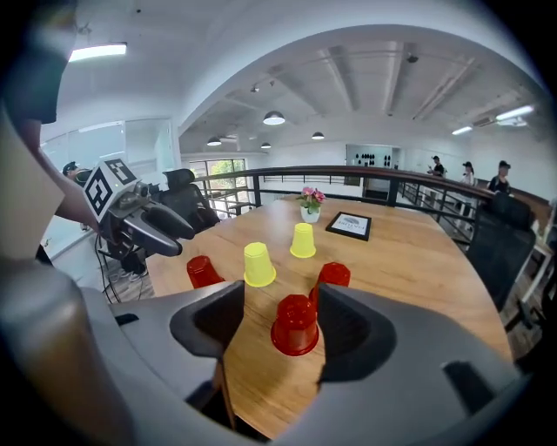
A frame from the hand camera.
Question: The spot at pixel x=328, y=146 — depth?
Answer: ~504.2cm

Question: Range to the spot at pixel x=323, y=298?
Answer: ~8.1cm

Question: Would you say the spot at pixel x=247, y=137 lies more than 1200cm from where the camera is?
Answer: no

Question: Can you tell me which is farther away, the spot at pixel x=207, y=266 or the spot at pixel x=204, y=129?
Answer: the spot at pixel x=204, y=129

Question: What is the depth value of the spot at pixel x=379, y=266?
Answer: ~27.9cm

Question: How far from the camera would you say the spot at pixel x=270, y=314 is?
Answer: ~20.4cm

Question: How far is it from the spot at pixel x=247, y=137 over to the spot at pixel x=379, y=266?
Answer: ~647.9cm

Question: What's the spatial distance between the spot at pixel x=270, y=314 and the spot at pixel x=328, y=146?
Answer: ~621.5cm

